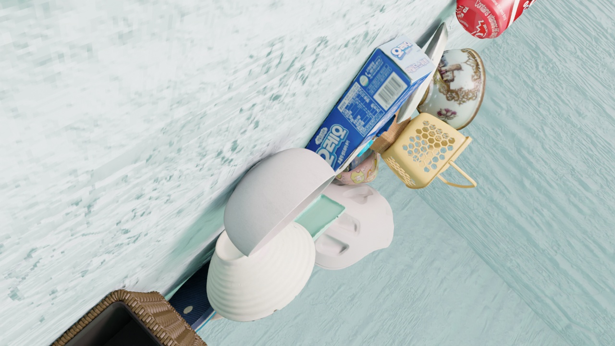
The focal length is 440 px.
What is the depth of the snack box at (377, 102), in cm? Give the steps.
Endpoints: (418, 45), (321, 157)
Actual span ≈ 18.4 cm
Span in pixels = √((418 − 321)² + (157 − 45)²) = 148 px
Distance = focal length × actual span ÷ span in pixels = 440 × 18.4 ÷ 148 = 54.7 cm
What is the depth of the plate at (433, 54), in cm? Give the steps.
Endpoints: (445, 24), (399, 123)
Actual span ≈ 16.1 cm
Span in pixels = √((445 − 399)² + (123 − 24)²) = 109 px
Distance = focal length × actual span ÷ span in pixels = 440 × 16.1 ÷ 109 = 65.0 cm
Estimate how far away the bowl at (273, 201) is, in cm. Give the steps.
Endpoints: (230, 240), (319, 155)
Actual span ≈ 13.3 cm
Span in pixels = √((319 − 230)² + (240 − 155)²) = 123 px
Distance = focal length × actual span ÷ span in pixels = 440 × 13.3 ÷ 123 = 47.6 cm
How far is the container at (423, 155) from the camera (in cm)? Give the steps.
Endpoints: (381, 154), (476, 185)
Actual span ≈ 19.7 cm
Span in pixels = √((476 − 381)² + (185 − 154)²) = 100 px
Distance = focal length × actual span ÷ span in pixels = 440 × 19.7 ÷ 100 = 86.7 cm
